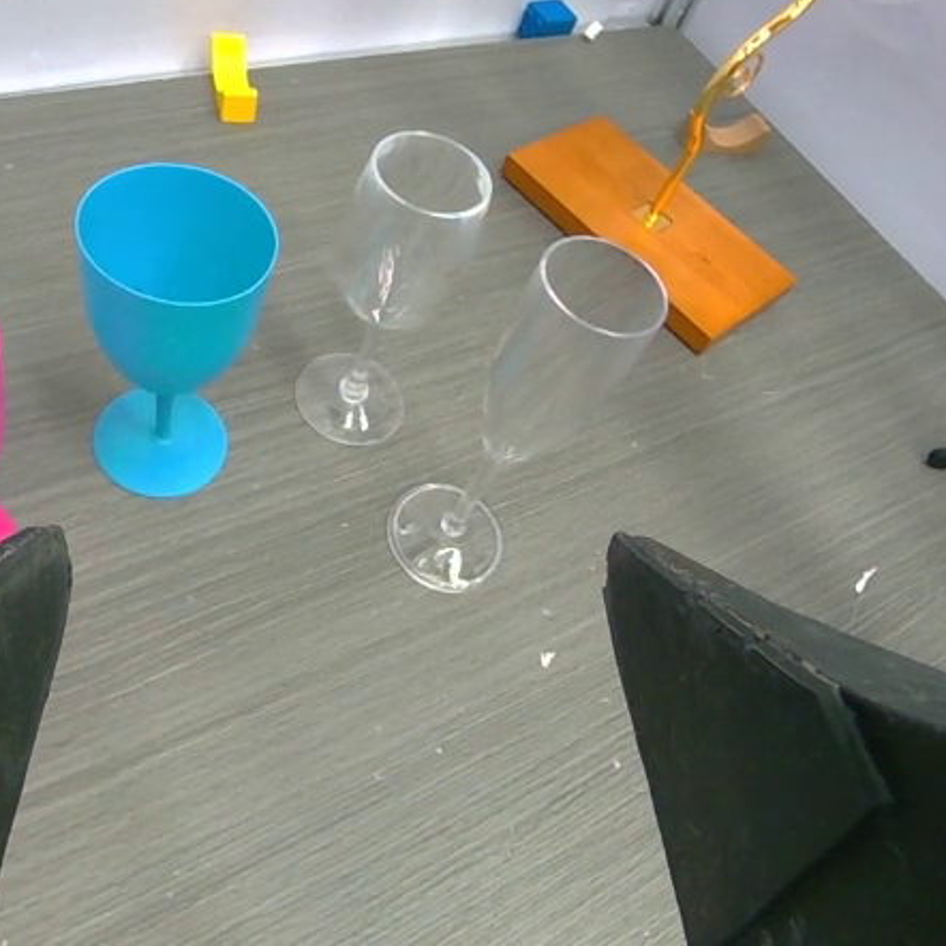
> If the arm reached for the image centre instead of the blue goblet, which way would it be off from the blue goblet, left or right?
right
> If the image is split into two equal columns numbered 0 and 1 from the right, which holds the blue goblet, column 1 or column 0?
column 1
